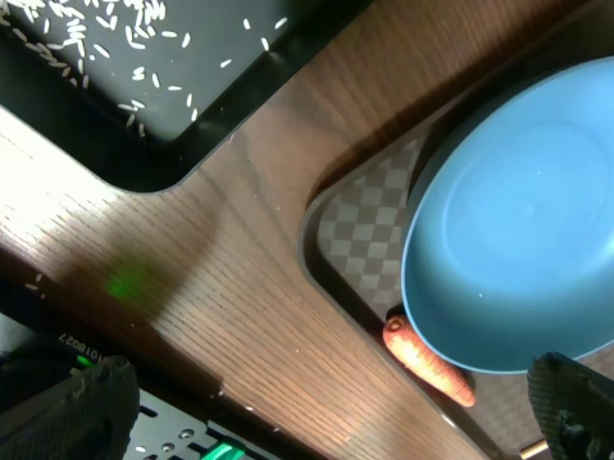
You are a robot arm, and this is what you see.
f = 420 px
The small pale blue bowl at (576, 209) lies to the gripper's right.
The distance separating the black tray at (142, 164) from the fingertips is 15.0 centimetres.
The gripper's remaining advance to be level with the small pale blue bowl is 18.1 centimetres.
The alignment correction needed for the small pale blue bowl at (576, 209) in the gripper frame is 16.3 centimetres to the right and 3.5 centimetres down.
